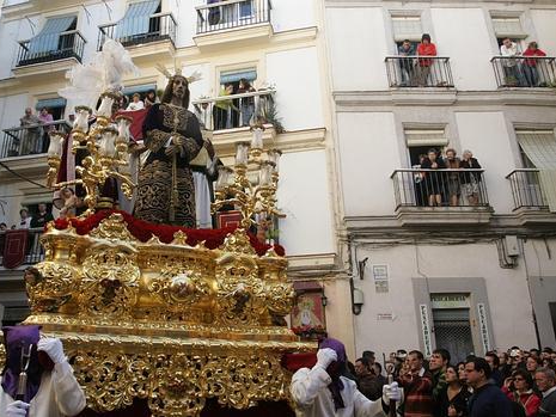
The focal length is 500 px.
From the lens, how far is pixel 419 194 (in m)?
10.6

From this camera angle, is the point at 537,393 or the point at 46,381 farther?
the point at 537,393

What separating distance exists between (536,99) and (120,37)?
33.6ft

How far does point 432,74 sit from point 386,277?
16.2ft

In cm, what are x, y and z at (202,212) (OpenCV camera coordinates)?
(-72, 3, 475)

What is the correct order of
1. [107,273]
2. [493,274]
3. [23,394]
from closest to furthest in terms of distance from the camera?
[23,394]
[107,273]
[493,274]

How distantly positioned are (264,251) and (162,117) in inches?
64.7

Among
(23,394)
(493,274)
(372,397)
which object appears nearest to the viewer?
(23,394)

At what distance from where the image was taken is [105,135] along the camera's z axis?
339 cm

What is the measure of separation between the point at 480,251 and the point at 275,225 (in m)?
4.08

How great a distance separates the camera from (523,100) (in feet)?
37.1

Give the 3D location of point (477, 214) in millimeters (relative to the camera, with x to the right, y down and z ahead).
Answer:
(3868, 116, 9970)

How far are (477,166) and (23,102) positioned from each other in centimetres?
1163

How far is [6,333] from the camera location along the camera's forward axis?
8.23ft

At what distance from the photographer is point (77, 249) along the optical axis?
3.01 meters

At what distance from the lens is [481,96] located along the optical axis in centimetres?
1136

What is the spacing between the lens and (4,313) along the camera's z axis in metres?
11.5

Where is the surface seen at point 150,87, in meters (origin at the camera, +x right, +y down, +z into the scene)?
(-3.29, -3.11, 12.84)

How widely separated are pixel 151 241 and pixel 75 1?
13664 millimetres

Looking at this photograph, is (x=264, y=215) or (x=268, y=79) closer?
(x=264, y=215)

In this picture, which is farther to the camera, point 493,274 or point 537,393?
point 493,274

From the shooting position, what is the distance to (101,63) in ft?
14.8

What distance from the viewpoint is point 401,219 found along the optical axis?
33.0 feet
